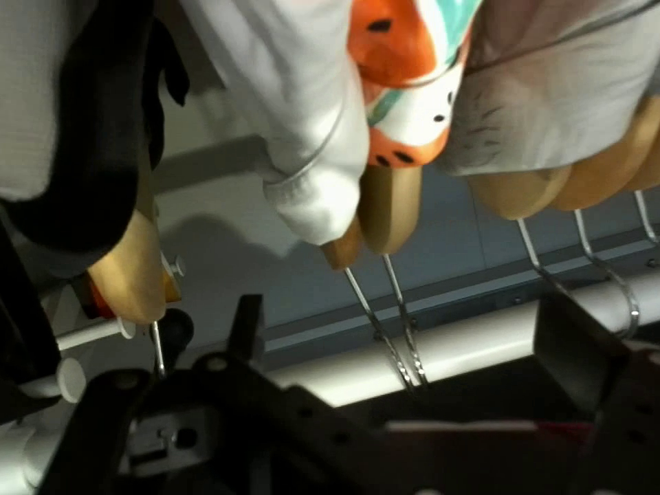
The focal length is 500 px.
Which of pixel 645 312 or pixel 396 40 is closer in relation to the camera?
pixel 396 40

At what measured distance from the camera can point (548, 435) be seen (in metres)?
0.10

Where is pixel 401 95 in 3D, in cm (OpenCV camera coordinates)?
(2.0, -4.3, 14.4)

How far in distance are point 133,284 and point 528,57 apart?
7.53 inches

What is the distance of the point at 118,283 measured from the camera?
0.757 feet

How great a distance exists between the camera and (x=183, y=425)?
0.368 ft

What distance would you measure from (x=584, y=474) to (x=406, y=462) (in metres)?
0.03

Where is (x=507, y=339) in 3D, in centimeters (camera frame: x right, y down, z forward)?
(8.9, 4.6, 25.7)

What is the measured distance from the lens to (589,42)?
148 mm

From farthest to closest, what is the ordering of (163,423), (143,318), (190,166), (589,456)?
(190,166), (143,318), (163,423), (589,456)

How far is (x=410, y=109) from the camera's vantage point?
5.77 inches

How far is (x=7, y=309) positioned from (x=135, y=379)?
125 mm

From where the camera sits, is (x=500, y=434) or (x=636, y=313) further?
(x=636, y=313)

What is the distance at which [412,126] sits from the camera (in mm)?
152

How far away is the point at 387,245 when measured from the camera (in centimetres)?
20.1

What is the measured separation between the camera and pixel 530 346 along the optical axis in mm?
257

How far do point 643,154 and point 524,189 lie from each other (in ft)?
0.15
